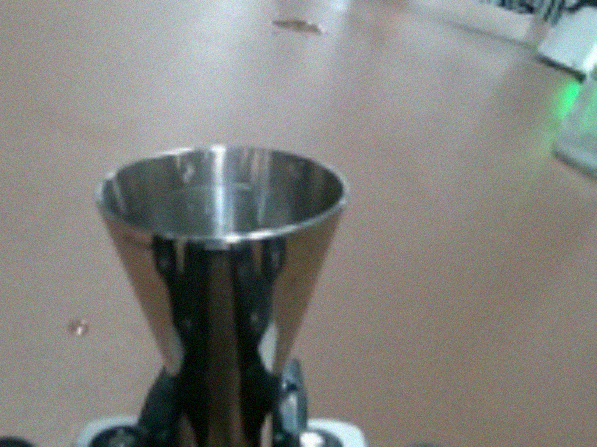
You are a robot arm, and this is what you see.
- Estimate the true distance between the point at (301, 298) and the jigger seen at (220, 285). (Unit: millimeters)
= 19
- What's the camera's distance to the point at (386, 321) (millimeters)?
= 320
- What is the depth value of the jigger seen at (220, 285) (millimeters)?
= 110
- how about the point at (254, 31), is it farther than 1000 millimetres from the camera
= No
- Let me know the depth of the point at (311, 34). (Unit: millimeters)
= 803
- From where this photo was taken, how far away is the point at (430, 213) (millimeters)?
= 443
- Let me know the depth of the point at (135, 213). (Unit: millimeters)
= 125
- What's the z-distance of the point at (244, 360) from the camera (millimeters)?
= 120
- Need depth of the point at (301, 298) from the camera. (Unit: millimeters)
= 122
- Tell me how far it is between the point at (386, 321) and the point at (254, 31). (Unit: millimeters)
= 502
